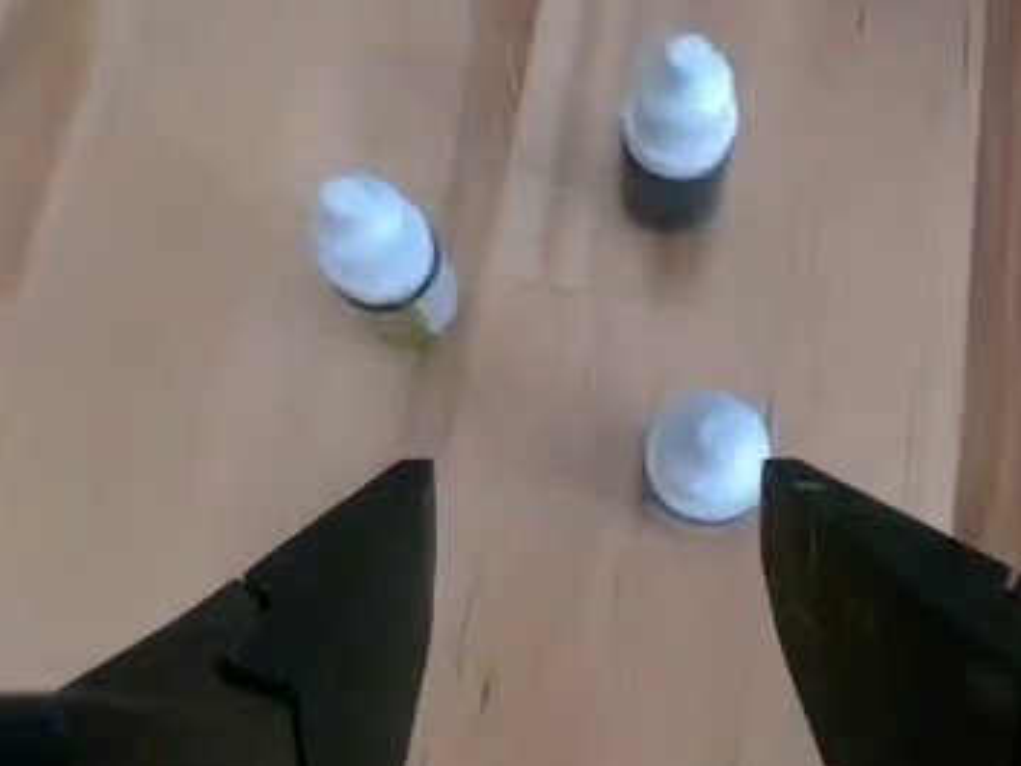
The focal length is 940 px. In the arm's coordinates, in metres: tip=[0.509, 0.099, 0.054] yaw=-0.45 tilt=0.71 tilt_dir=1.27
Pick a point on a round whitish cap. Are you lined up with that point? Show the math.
Round whitish cap: at (681, 119)
Going straight down, the gripper lands at: (614, 550)
Error right in the image ≈ 0.012 m
Error up in the image ≈ 0.058 m
Image right, in the arm's axes = (cos(yaw), sin(yaw)) = (cos(-0.45), sin(-0.45)) = (0.900, -0.435)
Image up, in the arm's axes = (-sin(yaw), cos(yaw)) = (0.435, 0.900)
Move = error right × image right + error up × image up = 0.012 × (0.900, -0.435) + 0.058 × (0.435, 0.900) = (0.036, 0.047) m
New position = tip + move = (0.509, 0.099) + (0.036, 0.047) = (0.545, 0.146) m
Distance to move = √(0.036² + 0.047²) = 0.059 m
Lined up (within 0.02 m)? 0.059 ≥ 0.02, so no
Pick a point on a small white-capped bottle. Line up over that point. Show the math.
Small white-capped bottle: at (383, 264)
Going straight down, the gripper lands at: (614, 550)
Error right in the image ≈ -0.033 m
Error up in the image ≈ 0.038 m
Image right, in the arm's axes = (cos(yaw), sin(yaw)) = (cos(-0.45), sin(-0.45)) = (0.900, -0.435)
Image up, in the arm's axes = (-sin(yaw), cos(yaw)) = (0.435, 0.900)
Move = error right × image right + error up × image up = -0.033 × (0.900, -0.435) + 0.038 × (0.435, 0.900) = (-0.013, 0.049) m
New position = tip + move = (0.509, 0.099) + (-0.013, 0.049) = (0.496, 0.148) m
Distance to move = √((-0.013)² + 0.049²) = 0.051 m
Lined up before the move (within 0.02 m)? 0.051 ≥ 0.02, so no
